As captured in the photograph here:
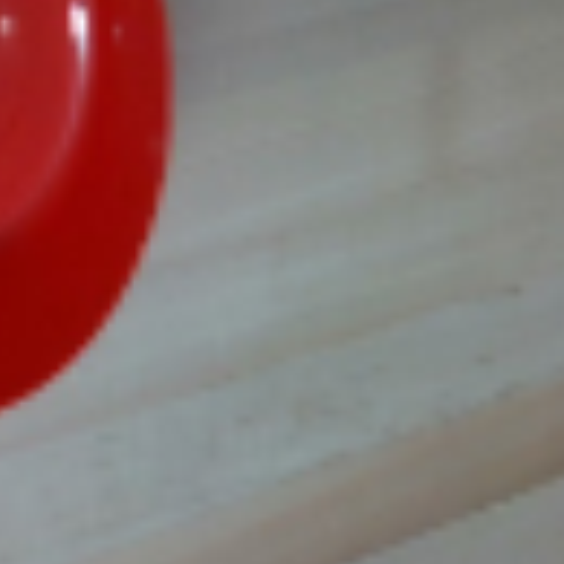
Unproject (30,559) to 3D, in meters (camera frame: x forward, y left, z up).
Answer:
(0.360, 0.085, -0.070)

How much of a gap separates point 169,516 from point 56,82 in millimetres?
122

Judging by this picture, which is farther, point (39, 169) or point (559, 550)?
point (559, 550)

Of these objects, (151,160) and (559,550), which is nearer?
(151,160)

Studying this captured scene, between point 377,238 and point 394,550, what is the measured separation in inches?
3.96

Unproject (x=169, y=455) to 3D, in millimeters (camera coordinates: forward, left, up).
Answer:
(367, 39, -45)

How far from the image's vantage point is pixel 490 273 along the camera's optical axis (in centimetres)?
38.8

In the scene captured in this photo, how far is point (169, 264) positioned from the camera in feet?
1.134

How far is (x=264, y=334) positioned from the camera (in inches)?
14.37

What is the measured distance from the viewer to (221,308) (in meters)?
0.357

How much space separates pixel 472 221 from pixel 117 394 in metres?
0.132

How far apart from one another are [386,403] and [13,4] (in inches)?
6.60

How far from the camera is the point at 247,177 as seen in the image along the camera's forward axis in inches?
13.62

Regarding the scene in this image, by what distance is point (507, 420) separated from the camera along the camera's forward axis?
41.2 centimetres

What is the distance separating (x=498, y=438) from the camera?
413 millimetres

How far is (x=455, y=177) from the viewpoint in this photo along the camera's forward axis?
1.218 ft

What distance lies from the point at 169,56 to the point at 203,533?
141 millimetres

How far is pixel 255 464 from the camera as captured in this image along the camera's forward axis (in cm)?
38.0

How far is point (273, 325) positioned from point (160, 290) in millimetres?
41

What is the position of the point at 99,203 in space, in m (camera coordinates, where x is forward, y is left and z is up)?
(0.314, 0.053, 0.017)
